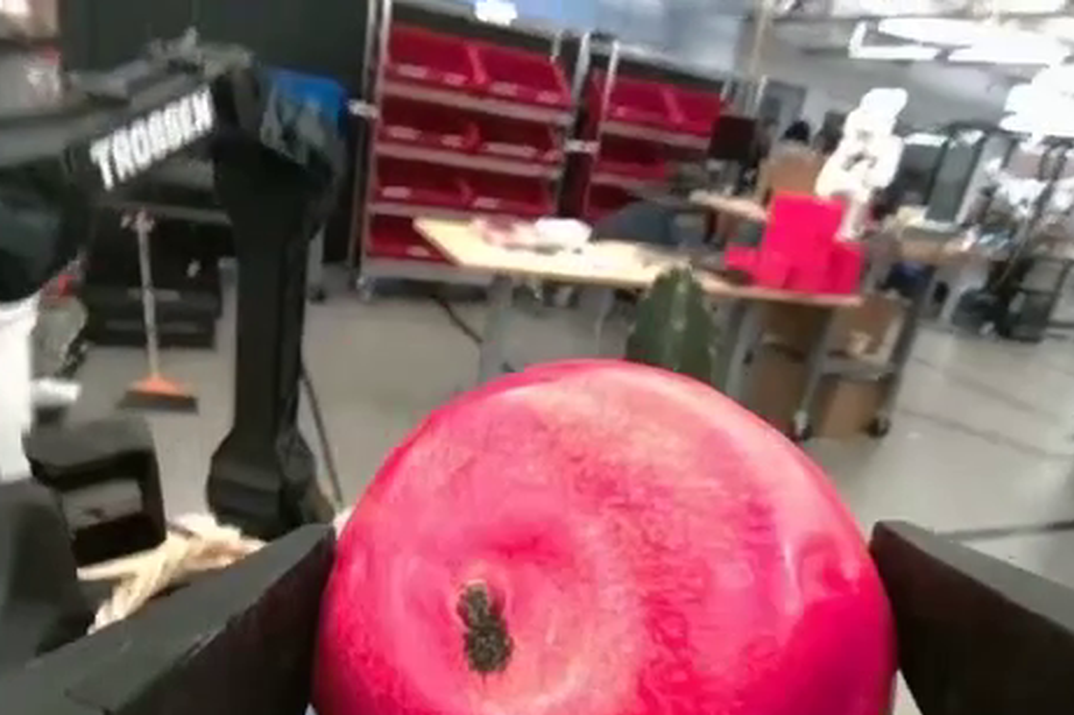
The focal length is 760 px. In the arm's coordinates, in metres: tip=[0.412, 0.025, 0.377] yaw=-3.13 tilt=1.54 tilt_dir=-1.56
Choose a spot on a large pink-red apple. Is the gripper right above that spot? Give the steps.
Large pink-red apple: at (609, 611)
Where the gripper would land: (600, 550)
Offset right in the image ≈ -0.002 m
Offset up in the image ≈ -0.026 m
Image right, in the arm's axes = (cos(yaw), sin(yaw)) = (cos(-3.13), sin(-3.13)) = (-1.000, -0.012)
Image up, in the arm's axes = (-sin(yaw), cos(yaw)) = (0.012, -1.000)
Move = offset right * image right + offset up * image up = -0.002 * (-1.000, -0.012) + (-0.026) * (0.012, -1.000) = (0.002, 0.026) m
Goal = tip + move = (0.412, 0.025) + (0.002, 0.026) = (0.414, 0.051) m
Distance to move = sqrt(0.002^2 + 0.026^2) = 0.026 m
Lined up (within 0.02 m)? 0.026 >= 0.02, so no
